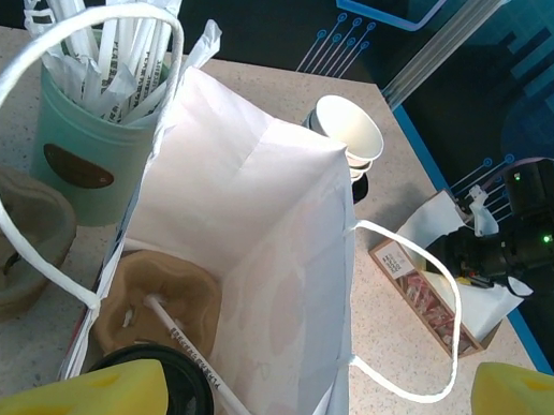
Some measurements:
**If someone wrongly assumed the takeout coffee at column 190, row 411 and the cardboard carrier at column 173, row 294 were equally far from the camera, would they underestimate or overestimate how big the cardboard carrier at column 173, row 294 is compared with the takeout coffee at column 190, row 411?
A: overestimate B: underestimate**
B

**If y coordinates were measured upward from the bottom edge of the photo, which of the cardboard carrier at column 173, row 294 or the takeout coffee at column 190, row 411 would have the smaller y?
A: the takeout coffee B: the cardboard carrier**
A

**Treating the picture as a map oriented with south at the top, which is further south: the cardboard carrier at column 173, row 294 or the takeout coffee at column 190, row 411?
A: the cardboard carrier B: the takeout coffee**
A

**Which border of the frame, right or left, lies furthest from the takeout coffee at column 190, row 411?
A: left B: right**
B

